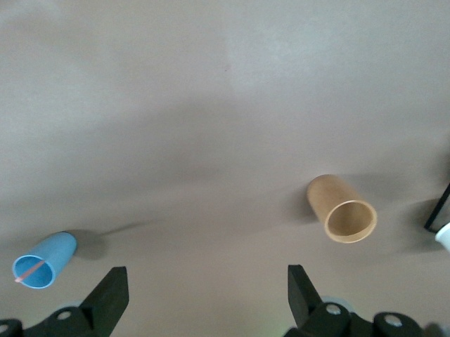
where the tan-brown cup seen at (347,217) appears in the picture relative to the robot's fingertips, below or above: above
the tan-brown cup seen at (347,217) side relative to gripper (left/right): right
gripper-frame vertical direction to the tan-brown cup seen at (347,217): down
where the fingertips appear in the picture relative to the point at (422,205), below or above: below
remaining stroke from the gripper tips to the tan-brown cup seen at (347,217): 33.4 cm
